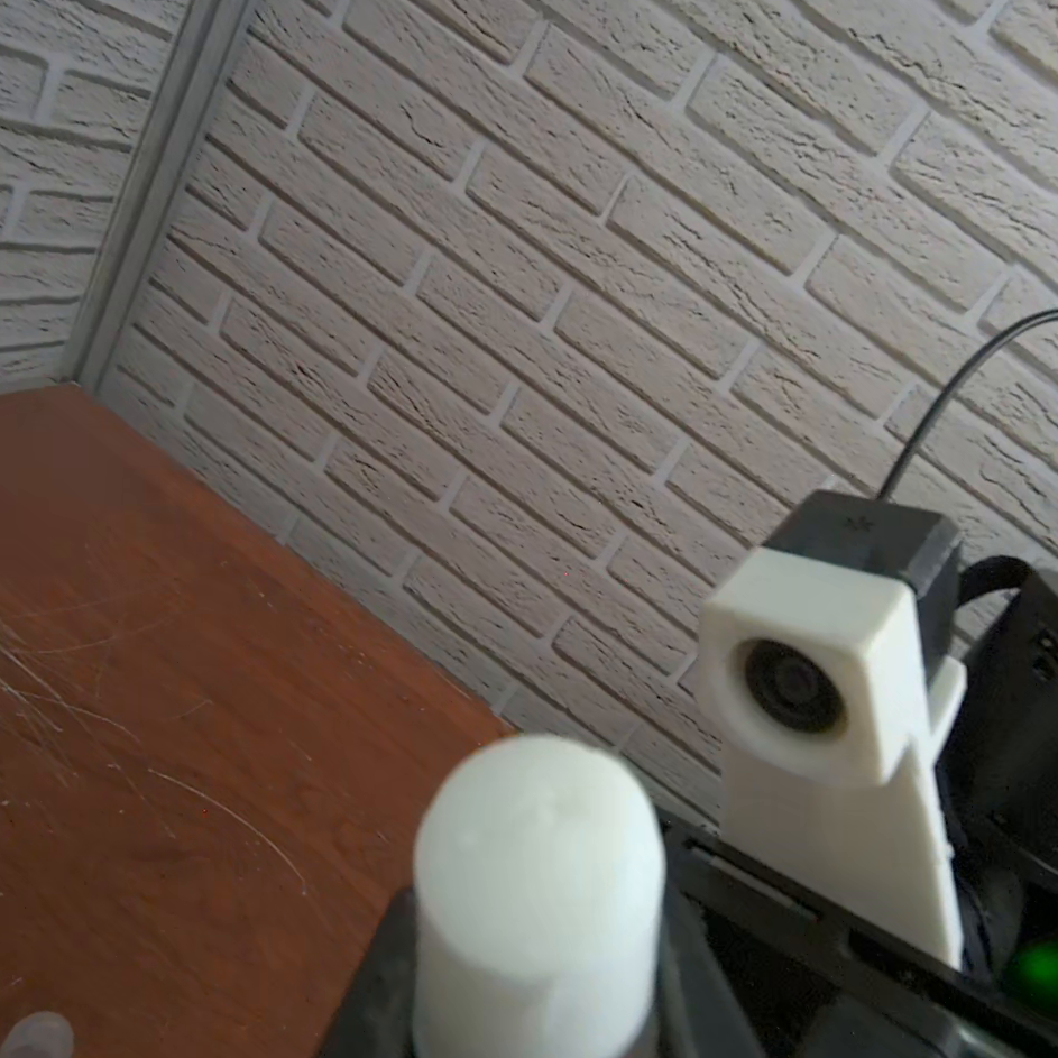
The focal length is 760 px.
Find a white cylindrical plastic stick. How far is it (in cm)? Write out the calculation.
Pixel: (536, 848)
Opposite edges: (419, 933), (659, 935)
Apparent span = sqrt((659 - 419)**2 + (935 - 933)**2) = 240 px
True span ~ 2.3 cm
Distance = focal length * true span / apparent span = 760 * 2.3 / 240 = 7.3 cm
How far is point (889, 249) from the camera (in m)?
0.56
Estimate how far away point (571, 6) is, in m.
0.57
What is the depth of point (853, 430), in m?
0.60
